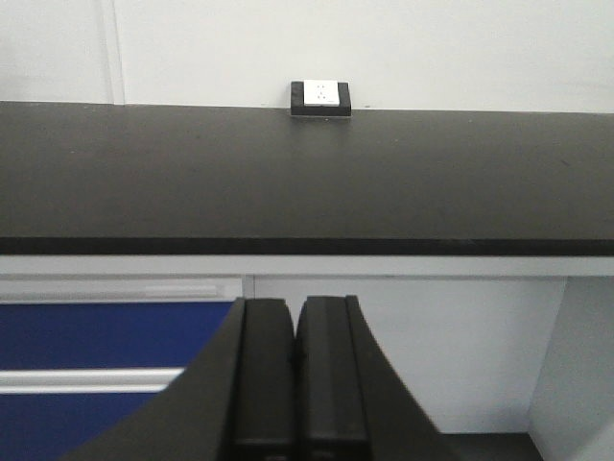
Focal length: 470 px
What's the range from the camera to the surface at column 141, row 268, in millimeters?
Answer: 574
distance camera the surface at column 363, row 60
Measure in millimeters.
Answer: 1171
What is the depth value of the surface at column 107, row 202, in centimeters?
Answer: 63.2
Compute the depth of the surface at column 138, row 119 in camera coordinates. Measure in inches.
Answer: 41.0
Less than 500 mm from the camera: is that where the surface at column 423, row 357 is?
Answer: no
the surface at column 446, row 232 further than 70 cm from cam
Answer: no
